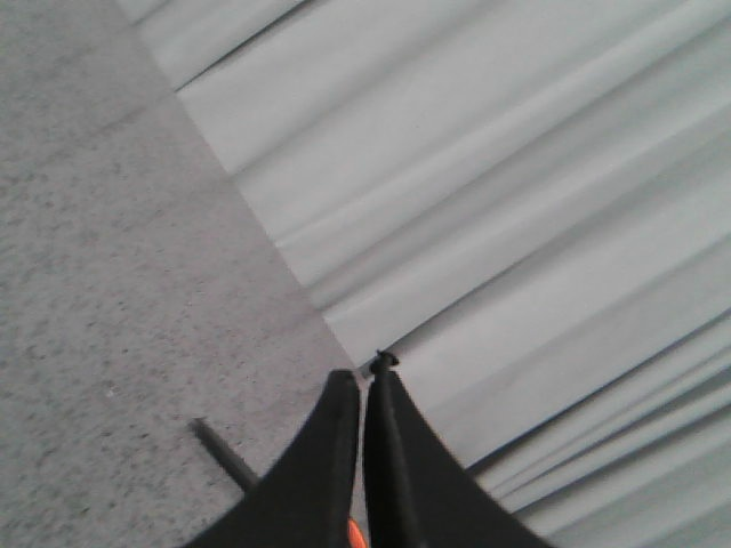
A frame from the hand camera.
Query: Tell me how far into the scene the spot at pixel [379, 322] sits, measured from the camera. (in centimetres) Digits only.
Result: 69.1
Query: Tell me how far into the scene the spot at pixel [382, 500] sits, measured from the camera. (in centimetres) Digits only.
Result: 8.6
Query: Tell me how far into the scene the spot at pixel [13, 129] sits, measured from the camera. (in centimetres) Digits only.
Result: 28.8
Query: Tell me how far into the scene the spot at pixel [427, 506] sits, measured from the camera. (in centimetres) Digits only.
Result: 6.9
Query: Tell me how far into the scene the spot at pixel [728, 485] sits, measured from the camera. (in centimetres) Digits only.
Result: 86.2
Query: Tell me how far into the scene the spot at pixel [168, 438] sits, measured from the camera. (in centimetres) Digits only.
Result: 27.3
